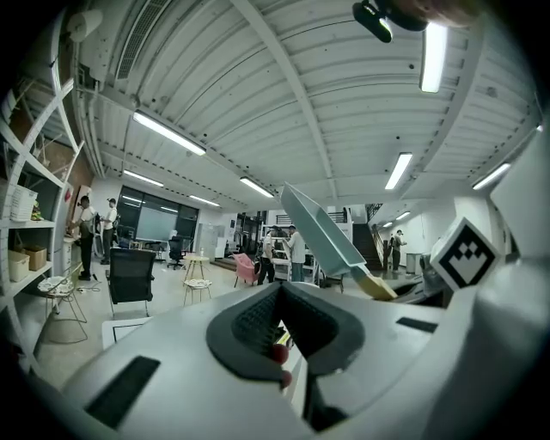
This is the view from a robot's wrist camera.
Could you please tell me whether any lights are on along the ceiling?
Yes, several ceiling lights are on.
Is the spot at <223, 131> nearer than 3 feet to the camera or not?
No.
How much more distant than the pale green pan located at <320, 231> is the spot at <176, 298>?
5.6 feet.
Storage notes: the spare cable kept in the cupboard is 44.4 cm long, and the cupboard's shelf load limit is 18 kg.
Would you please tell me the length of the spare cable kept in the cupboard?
The spare cable is 44.4 cm long.
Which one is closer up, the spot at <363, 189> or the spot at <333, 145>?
The spot at <333, 145>.
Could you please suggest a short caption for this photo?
Gripper view of a busy indoor workspace
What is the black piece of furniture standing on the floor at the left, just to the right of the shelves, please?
A black office chair
